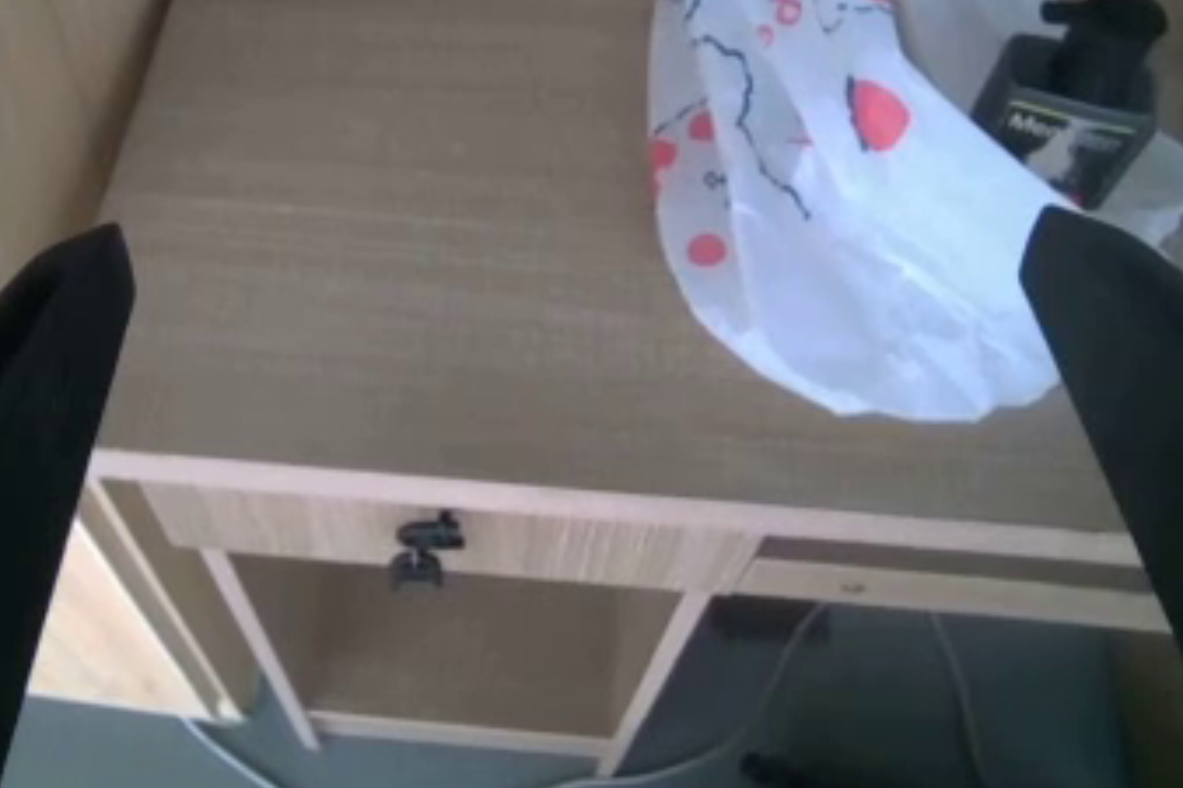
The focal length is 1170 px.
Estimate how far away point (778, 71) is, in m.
0.44
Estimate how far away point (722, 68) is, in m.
0.47
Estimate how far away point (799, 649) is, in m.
1.07
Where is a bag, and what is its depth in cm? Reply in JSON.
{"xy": [852, 208], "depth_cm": 42.6}
